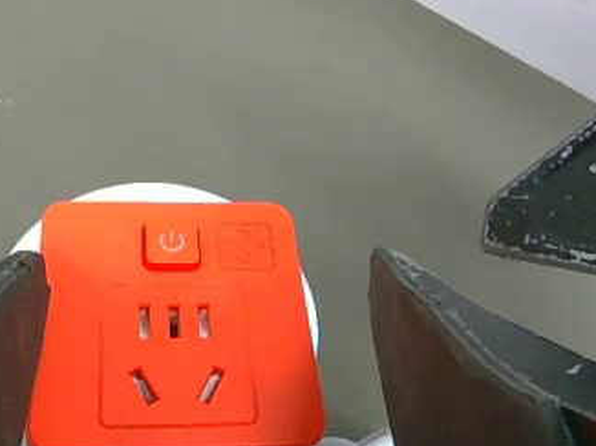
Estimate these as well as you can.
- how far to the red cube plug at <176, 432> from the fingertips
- 0.033 meters
